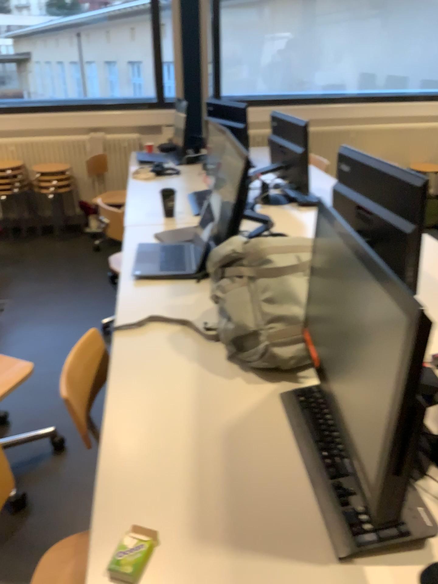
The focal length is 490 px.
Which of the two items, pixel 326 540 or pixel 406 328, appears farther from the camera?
pixel 326 540

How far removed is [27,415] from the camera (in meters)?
2.31

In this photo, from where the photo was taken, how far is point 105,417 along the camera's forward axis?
1176 mm

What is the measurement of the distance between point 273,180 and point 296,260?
195 centimetres

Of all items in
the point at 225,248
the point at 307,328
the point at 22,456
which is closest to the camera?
the point at 307,328

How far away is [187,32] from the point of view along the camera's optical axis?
430 centimetres

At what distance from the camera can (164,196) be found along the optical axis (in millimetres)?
2666

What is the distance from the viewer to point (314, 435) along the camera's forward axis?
1.06 meters

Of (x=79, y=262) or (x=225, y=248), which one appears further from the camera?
(x=79, y=262)

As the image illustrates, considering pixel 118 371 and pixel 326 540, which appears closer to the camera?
pixel 326 540

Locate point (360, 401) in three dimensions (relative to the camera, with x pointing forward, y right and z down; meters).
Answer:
(0.80, 0.23, 0.19)

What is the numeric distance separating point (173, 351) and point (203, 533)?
61 centimetres

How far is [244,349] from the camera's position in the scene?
1326mm

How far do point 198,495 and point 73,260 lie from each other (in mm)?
3396

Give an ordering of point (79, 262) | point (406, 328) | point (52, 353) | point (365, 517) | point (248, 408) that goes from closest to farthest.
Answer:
point (406, 328) → point (365, 517) → point (248, 408) → point (52, 353) → point (79, 262)

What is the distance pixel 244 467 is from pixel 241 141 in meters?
3.29

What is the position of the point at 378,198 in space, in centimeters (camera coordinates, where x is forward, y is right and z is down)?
(157, 51, -28)

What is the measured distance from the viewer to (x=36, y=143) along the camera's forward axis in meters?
4.49

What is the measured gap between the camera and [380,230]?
1.57 m

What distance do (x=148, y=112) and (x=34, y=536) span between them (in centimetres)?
390

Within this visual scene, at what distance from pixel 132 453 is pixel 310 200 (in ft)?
6.31

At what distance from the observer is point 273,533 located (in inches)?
34.1

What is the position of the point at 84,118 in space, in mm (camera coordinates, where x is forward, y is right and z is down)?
(4543, -1235, -1543)
